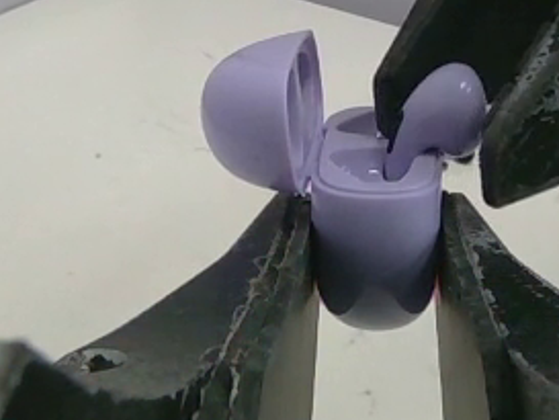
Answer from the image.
The camera sees the point at (103, 195) at a depth of 0.551 m.
The camera sees the point at (543, 105) at a depth of 0.115 m.
The camera sees the point at (199, 189) at a depth of 0.560 m.
The camera sees the point at (369, 152) at a depth of 0.128 m.
